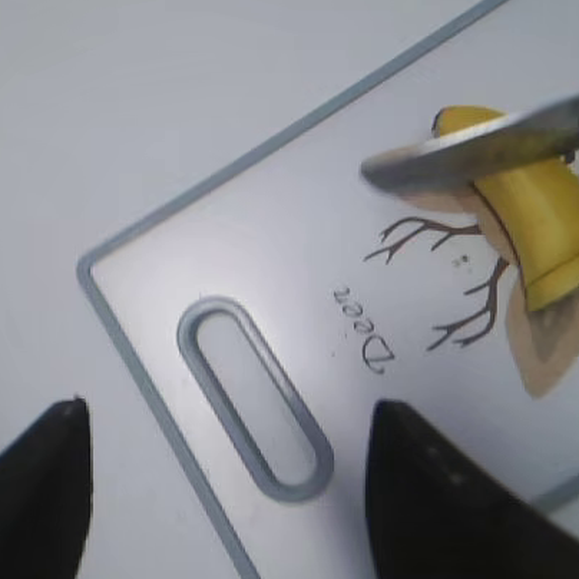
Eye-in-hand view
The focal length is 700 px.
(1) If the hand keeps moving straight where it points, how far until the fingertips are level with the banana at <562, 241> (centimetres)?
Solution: 19.5 cm from the fingertips.
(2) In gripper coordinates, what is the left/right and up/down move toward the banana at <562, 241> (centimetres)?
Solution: It's 14.9 cm to the right and 2.6 cm down in the gripper's frame.
